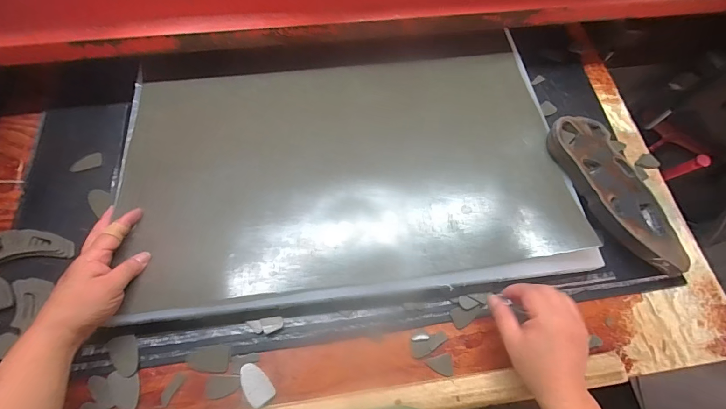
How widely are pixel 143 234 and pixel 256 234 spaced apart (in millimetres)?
139

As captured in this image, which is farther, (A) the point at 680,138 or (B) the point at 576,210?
(A) the point at 680,138

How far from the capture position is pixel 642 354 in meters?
0.425

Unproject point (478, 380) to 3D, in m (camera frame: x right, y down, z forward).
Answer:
(0.129, 0.197, 0.381)

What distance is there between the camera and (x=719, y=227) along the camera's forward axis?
1.198 metres

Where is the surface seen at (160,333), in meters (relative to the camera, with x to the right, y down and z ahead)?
(-0.238, 0.152, 0.402)

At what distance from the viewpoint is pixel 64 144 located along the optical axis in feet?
1.623

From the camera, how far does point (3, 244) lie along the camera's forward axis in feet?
1.411

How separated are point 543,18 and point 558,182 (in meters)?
0.261

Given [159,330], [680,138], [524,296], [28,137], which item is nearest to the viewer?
[524,296]

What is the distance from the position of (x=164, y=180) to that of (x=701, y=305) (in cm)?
72.9

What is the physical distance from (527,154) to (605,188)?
109 mm

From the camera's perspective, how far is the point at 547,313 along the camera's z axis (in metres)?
0.343

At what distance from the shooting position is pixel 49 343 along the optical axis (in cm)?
31.7

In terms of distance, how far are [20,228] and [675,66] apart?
3.795 feet

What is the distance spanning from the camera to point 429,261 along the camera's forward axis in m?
0.408

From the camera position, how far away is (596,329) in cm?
43.7

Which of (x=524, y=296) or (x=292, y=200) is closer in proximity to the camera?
(x=524, y=296)

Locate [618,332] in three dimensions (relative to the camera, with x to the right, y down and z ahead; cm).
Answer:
(32.6, 16.3, 43.5)

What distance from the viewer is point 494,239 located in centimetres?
42.4

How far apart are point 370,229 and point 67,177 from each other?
43.1 centimetres

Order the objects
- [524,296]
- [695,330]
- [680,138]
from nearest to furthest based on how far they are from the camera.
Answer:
[524,296], [695,330], [680,138]

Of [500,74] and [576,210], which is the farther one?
[500,74]
